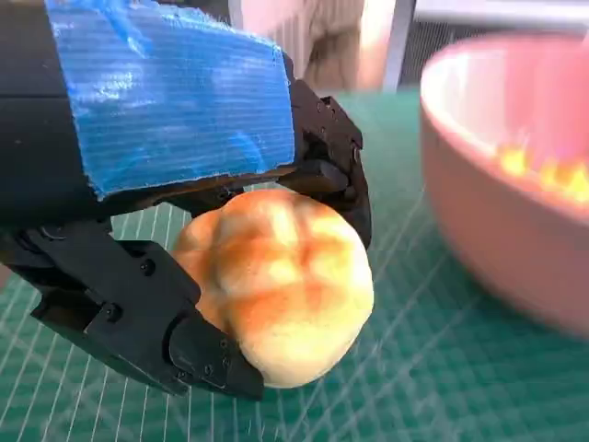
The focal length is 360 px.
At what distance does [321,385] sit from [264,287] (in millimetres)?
84

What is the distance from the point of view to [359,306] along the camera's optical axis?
0.370ft

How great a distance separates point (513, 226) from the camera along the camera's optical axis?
13.4 centimetres

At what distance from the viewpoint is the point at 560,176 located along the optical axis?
0.226 metres

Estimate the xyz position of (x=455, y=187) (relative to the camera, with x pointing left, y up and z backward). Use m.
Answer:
(-0.070, 0.016, -0.154)

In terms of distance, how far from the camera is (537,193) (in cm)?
12.0

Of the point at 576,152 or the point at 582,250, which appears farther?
the point at 576,152

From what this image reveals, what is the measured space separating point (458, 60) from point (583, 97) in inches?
3.87

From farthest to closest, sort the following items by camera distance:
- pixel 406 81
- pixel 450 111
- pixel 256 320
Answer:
pixel 406 81
pixel 450 111
pixel 256 320

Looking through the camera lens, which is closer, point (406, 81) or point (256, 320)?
point (256, 320)

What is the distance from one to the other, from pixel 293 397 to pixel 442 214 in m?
0.111

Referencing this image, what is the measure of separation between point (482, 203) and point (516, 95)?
15.6 cm

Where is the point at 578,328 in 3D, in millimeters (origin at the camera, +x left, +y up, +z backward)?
(-115, -42, -144)

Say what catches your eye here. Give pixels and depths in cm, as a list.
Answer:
- round bread roll (275, 289): 10.7 cm

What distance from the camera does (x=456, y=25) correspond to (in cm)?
87.2

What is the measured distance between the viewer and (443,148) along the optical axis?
0.502 ft

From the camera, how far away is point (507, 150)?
0.248 meters

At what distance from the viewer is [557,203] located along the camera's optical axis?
0.379 feet
